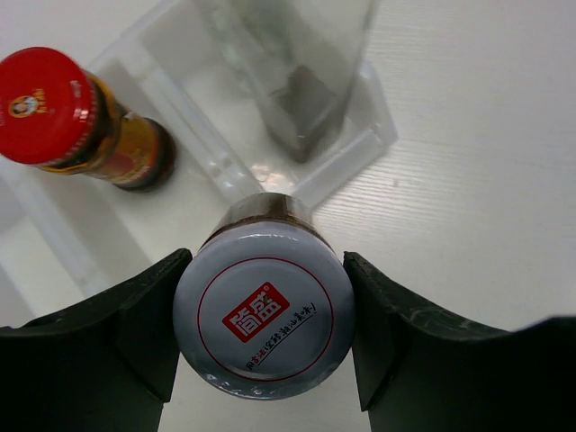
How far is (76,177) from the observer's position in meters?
0.301

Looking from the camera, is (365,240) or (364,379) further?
(365,240)

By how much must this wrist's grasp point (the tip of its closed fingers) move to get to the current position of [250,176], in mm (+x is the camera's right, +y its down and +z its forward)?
(-16, -46, 93)

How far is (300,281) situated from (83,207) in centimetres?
24.4

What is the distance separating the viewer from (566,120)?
29.5 cm

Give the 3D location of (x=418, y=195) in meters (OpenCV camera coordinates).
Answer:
(0.118, -0.020, 0.303)

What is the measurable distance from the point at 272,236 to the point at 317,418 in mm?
258

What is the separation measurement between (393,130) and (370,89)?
0.144 feet

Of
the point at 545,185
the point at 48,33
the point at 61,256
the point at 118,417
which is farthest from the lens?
the point at 48,33

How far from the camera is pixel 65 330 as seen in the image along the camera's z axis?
0.064 metres

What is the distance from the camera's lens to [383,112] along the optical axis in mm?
256

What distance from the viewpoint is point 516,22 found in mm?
303

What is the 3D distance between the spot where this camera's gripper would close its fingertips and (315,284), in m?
0.047

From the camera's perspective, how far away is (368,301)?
10.4 centimetres

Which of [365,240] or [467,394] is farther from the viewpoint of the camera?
[365,240]

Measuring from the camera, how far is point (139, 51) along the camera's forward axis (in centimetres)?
25.0

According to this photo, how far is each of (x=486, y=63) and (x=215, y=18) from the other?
233mm

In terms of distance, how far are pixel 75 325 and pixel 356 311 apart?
82mm

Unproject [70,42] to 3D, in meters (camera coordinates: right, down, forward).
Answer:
(-0.206, -0.173, 0.342)

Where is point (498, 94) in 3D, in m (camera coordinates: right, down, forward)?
(0.187, -0.107, 0.301)

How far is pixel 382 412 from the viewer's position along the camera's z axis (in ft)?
0.302

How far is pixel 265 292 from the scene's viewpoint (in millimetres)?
105

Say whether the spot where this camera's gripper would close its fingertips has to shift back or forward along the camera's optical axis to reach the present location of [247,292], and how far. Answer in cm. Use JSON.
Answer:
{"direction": "back", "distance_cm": 4.5}

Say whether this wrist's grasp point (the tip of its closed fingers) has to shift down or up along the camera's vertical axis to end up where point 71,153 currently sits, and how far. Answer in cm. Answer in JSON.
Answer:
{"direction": "up", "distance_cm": 5.3}

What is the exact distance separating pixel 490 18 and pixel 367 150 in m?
0.172

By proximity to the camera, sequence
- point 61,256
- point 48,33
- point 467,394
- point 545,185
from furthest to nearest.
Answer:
1. point 48,33
2. point 545,185
3. point 61,256
4. point 467,394

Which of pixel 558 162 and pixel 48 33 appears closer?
pixel 558 162
